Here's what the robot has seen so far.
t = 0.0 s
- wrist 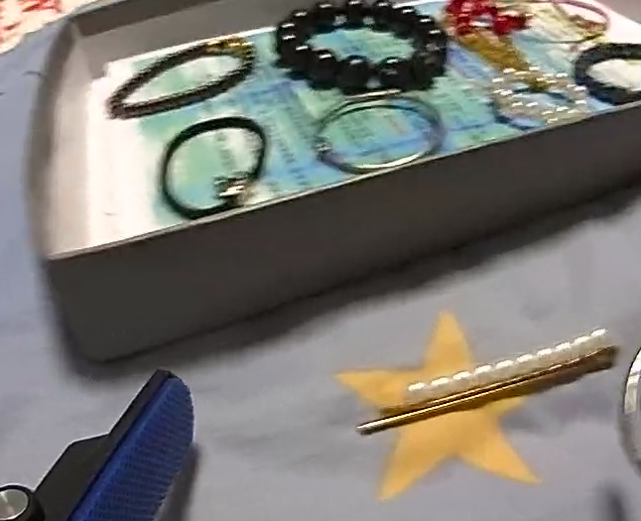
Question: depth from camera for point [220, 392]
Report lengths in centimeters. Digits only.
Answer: 14

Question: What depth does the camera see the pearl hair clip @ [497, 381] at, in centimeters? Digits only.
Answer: 14

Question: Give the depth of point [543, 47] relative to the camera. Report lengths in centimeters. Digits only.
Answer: 27

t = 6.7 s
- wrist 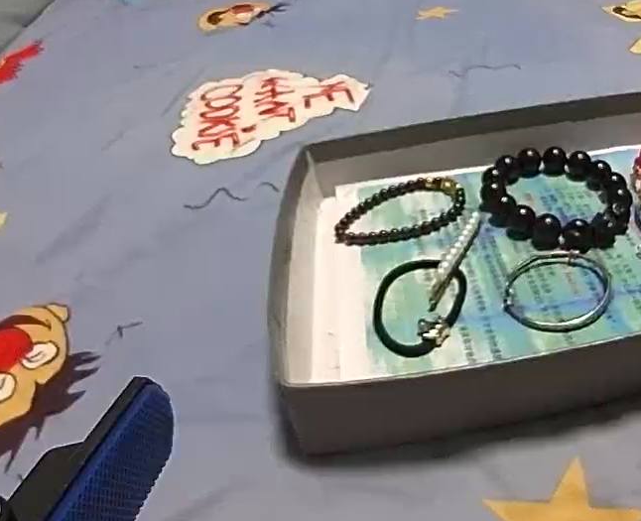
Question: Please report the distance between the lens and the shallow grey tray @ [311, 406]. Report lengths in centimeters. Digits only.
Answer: 19

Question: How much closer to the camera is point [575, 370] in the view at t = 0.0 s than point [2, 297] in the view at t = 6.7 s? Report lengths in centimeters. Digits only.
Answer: 17

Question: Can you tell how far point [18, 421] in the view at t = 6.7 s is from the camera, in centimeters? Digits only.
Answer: 24

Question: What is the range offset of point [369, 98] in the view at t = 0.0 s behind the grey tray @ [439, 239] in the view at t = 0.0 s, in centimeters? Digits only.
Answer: 7

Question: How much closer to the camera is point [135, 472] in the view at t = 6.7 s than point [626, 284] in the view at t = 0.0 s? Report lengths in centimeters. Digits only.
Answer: 6

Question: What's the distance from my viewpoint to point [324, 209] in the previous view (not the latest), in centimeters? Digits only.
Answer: 14

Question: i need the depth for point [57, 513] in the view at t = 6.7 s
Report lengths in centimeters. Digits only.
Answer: 8

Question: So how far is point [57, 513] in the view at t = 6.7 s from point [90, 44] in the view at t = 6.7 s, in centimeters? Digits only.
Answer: 71

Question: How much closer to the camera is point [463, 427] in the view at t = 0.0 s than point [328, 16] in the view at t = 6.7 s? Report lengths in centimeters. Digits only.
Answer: 51

